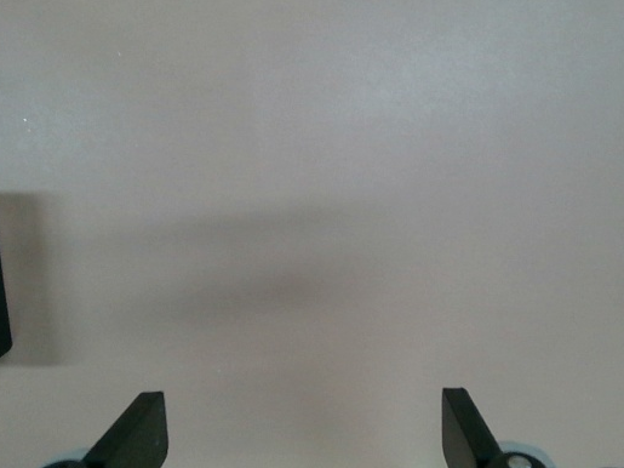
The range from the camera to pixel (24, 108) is 62.3 centimeters.
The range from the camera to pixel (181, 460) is 71.6 centimeters.
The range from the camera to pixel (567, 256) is 59.8 centimeters.
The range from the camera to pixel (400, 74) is 57.0 centimeters.
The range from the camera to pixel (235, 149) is 60.9 centimeters.
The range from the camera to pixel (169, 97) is 60.3 centimeters.
